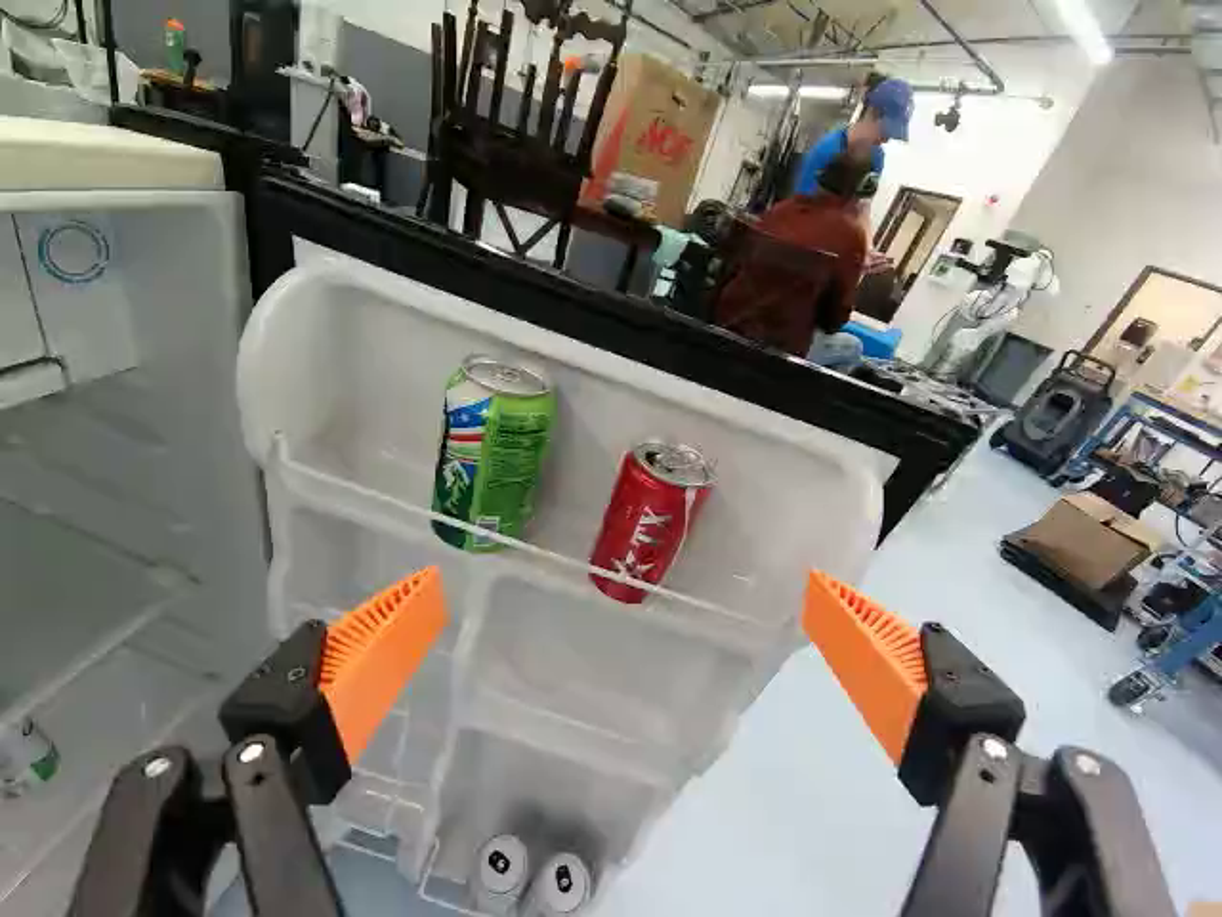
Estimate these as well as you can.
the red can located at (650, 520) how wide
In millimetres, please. 49 millimetres.
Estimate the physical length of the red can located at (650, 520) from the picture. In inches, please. 4.3 inches.
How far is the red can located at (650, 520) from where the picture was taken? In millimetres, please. 268 millimetres.
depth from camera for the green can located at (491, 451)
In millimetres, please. 254 millimetres.
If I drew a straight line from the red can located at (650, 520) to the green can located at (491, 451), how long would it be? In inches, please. 3.9 inches.
